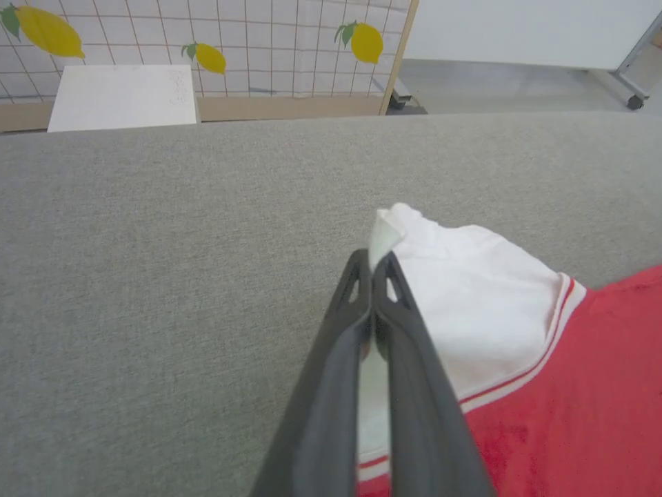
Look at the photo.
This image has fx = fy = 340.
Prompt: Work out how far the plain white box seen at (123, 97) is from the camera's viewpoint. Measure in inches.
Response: 23.9 inches.

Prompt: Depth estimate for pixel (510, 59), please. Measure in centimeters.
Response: 104.3 centimeters.

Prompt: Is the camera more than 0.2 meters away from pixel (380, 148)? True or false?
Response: True.

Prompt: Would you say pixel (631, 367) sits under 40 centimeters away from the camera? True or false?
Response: True.

